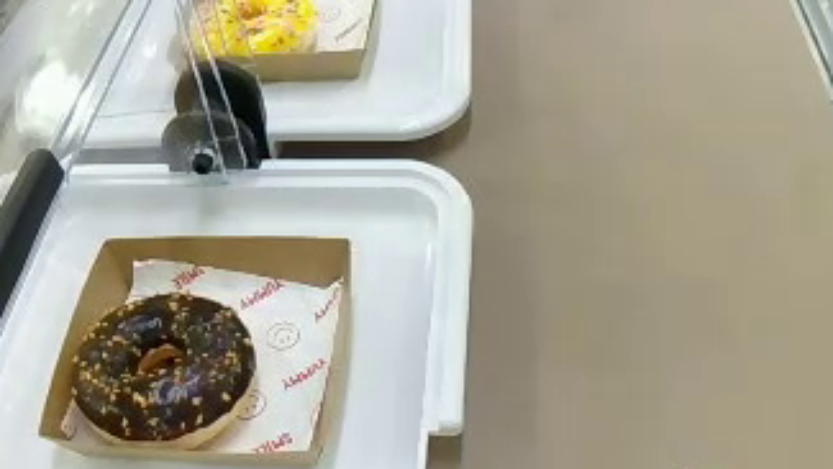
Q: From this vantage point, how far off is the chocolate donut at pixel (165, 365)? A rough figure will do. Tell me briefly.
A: The z-distance from the camera to the chocolate donut at pixel (165, 365) is 45 cm.
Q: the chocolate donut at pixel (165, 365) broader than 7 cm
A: yes
